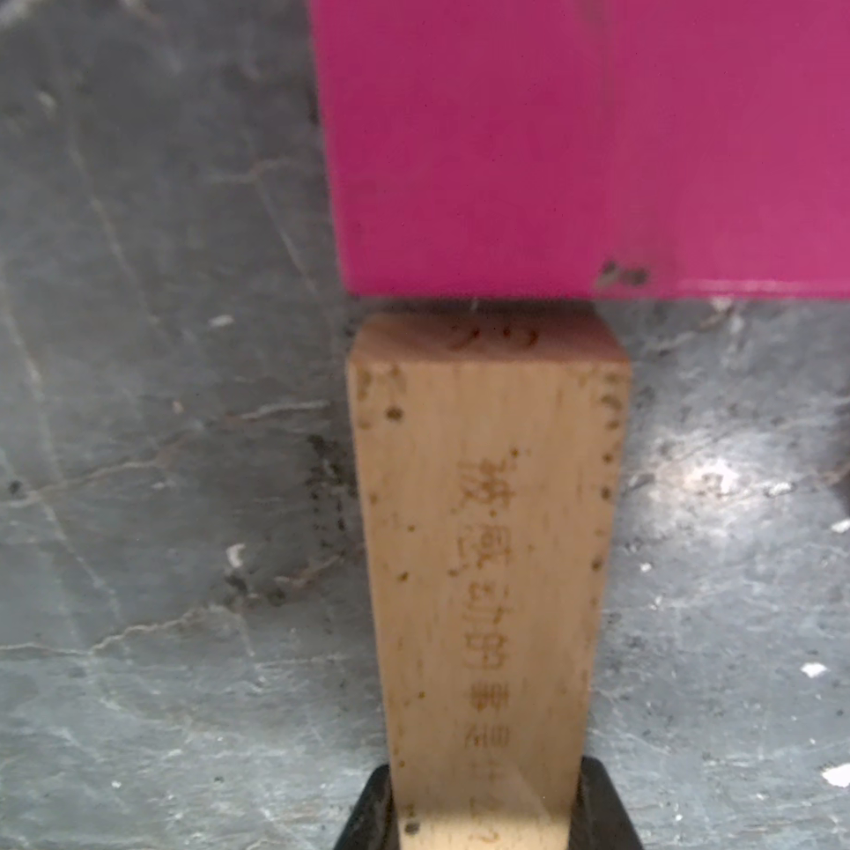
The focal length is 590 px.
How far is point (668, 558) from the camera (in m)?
0.078
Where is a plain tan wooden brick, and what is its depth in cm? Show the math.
Location: (484, 558)
Endpoints: (370, 592), (603, 585)
Apparent size = √((603 − 370)² + (592 − 585)²) = 233 px
Physical size ≈ 2.4 cm
Depth = focal length × physical size ÷ apparent size = 590 × 2.4 ÷ 233 = 6.1 cm
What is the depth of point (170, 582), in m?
0.081
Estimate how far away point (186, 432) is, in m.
0.070
